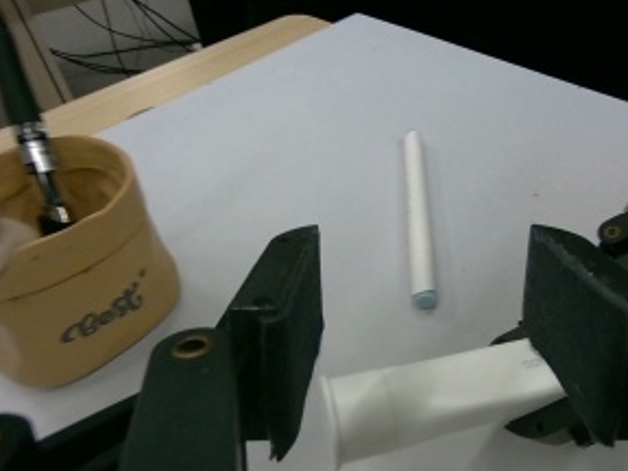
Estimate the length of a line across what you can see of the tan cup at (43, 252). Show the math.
Actual size ≈ 9.8 cm
Edges: (0, 153), (94, 369)
Size in the image = √((94 - 0)² + (369 - 153)²) = 236 px
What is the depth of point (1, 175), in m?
0.196
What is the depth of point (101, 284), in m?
0.185
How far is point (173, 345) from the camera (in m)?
0.067
